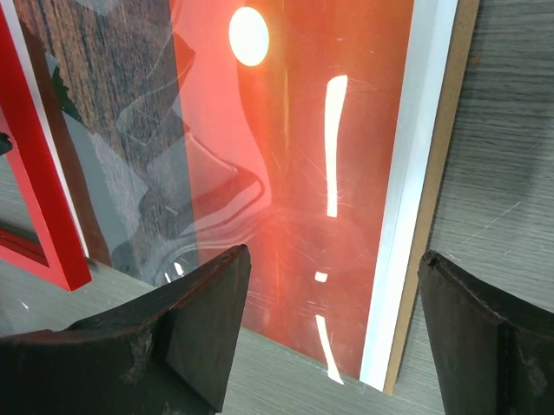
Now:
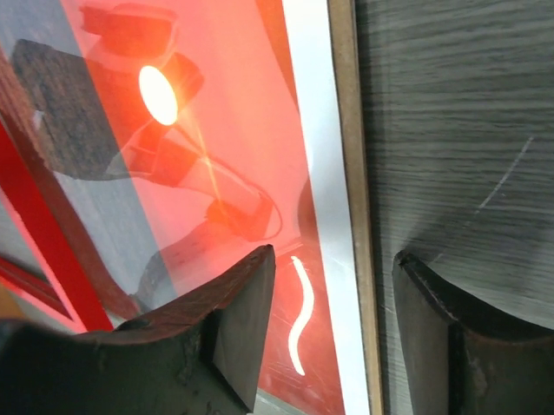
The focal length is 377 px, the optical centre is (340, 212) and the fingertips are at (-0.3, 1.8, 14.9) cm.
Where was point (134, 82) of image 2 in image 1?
[224, 22]
